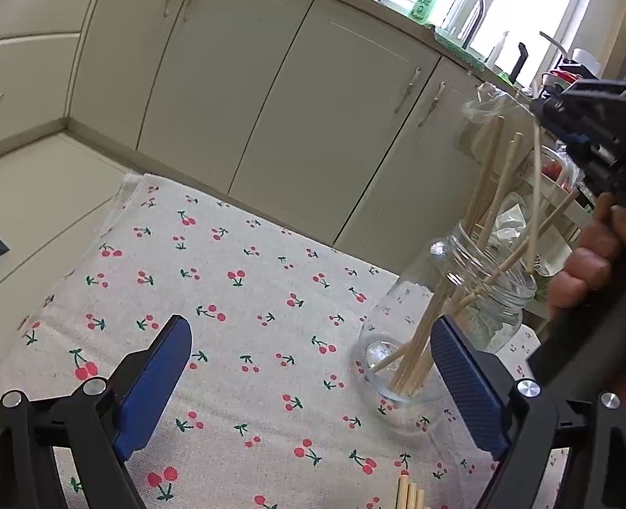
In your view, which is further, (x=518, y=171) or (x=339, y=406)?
(x=518, y=171)

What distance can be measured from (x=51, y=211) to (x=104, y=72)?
0.518 metres

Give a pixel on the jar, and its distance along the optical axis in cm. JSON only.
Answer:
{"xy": [491, 306], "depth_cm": 16.2}

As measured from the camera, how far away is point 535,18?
3.352ft

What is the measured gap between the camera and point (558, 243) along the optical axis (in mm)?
673

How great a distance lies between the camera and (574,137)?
0.557 feet

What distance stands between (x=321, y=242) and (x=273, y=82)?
520mm

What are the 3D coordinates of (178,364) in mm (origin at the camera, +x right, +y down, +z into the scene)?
(-45, 38, 101)

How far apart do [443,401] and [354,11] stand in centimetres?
87.5

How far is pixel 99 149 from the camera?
38.76 inches

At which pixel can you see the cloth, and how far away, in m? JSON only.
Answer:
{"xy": [232, 299], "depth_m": 0.218}

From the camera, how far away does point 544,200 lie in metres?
0.646

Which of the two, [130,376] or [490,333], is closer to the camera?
[130,376]

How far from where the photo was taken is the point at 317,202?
997mm

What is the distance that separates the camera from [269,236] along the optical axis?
0.967 feet

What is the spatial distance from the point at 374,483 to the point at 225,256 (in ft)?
0.624

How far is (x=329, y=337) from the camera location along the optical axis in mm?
236

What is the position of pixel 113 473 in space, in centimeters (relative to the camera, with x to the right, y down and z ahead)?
(-3.8, 4.4, 4.5)
